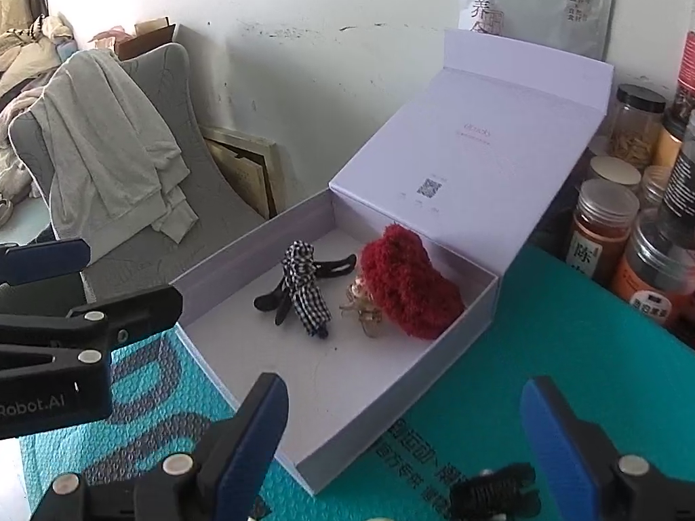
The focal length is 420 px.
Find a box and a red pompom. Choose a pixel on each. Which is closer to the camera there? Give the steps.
Box: at (468, 165), depth ≈ 41.5 cm
Red pompom: at (415, 297), depth ≈ 32.5 cm
Comparison: 32.5 < 41.5
Closer to the camera: red pompom
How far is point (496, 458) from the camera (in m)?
0.290
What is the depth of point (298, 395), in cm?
33.4
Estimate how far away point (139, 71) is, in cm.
73.6
